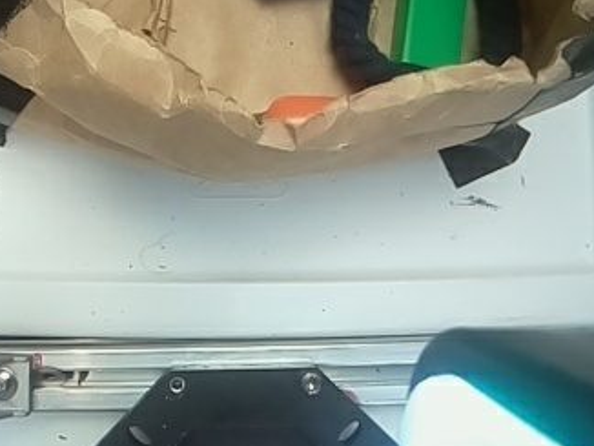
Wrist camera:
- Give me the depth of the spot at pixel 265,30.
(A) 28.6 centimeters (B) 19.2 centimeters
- (A) 28.6 centimeters
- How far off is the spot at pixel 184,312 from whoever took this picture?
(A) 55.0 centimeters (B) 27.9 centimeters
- (B) 27.9 centimeters
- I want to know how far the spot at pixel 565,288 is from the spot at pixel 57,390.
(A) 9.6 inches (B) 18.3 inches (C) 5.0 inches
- (A) 9.6 inches
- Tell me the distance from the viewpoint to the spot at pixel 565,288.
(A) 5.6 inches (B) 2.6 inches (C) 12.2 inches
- (C) 12.2 inches
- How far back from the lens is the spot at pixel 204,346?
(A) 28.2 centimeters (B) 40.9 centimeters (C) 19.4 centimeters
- (A) 28.2 centimeters
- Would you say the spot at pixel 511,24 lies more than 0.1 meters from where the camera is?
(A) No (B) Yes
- (B) Yes
